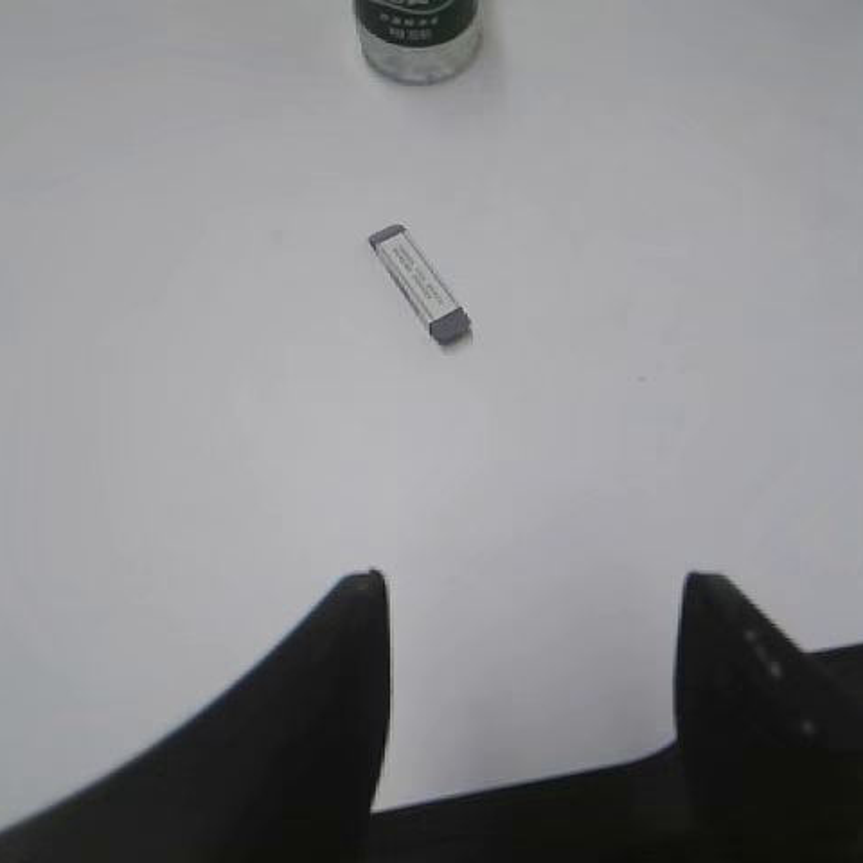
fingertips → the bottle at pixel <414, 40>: 345 mm
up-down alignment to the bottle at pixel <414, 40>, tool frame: 80 mm up
